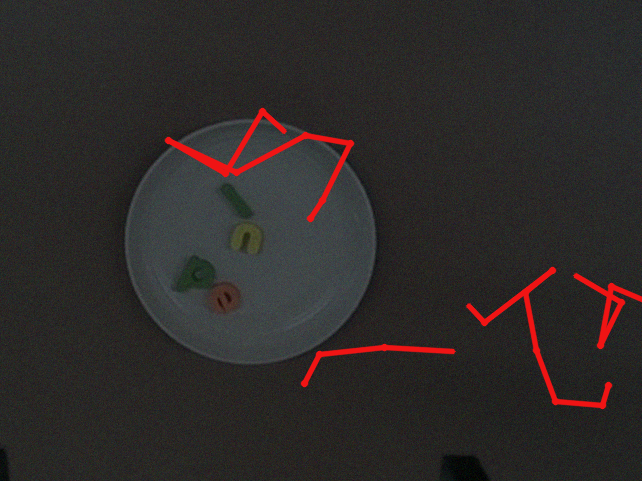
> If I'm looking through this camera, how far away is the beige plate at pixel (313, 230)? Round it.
24 inches
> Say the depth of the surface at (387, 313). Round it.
25 inches
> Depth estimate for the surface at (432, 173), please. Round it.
24 inches
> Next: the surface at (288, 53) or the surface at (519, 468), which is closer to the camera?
the surface at (288, 53)
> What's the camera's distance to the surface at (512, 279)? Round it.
25 inches
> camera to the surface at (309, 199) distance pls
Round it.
23 inches
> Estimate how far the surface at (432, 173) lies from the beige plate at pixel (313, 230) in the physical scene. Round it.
4 inches
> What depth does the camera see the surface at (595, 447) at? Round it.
26 inches
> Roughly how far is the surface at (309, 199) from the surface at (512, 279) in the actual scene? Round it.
7 inches
